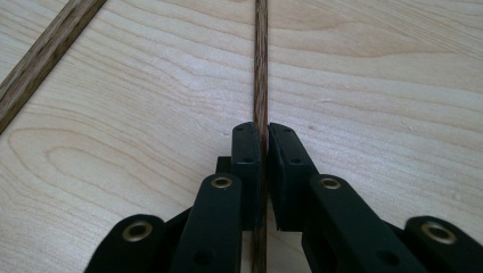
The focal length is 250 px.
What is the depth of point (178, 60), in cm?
12.9
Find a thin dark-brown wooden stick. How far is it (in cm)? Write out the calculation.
Position in the image: (21, 83)
Edges: (30, 49), (53, 67)
Apparent size = √((53 - 30)² + (67 - 49)²) = 29 px
Physical size ≈ 1.5 cm
Distance = focal length × physical size / apparent size = 250 × 1.5 / 29 = 12.9 cm
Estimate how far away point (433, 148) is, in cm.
11.6
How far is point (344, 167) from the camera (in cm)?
11.3
